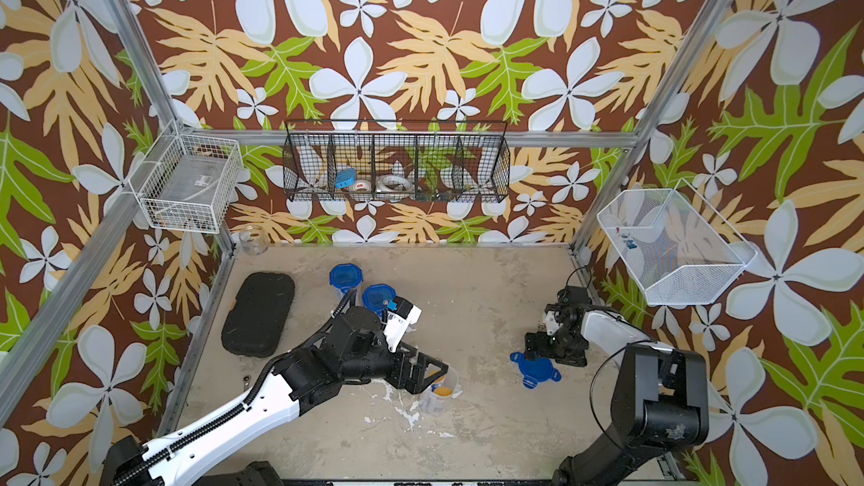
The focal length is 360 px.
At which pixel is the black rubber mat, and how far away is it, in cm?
(254, 323), 96.4 cm
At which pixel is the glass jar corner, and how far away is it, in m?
(255, 240), 1.243 m
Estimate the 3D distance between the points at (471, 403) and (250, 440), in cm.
57.7
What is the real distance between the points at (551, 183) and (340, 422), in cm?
89.9
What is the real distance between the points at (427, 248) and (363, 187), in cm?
35.9
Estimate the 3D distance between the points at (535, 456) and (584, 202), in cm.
76.8
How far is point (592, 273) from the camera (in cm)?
119.8
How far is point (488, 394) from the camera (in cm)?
91.4
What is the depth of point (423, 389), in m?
0.604
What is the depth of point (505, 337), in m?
1.014
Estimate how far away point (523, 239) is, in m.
1.265
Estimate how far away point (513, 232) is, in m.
1.234
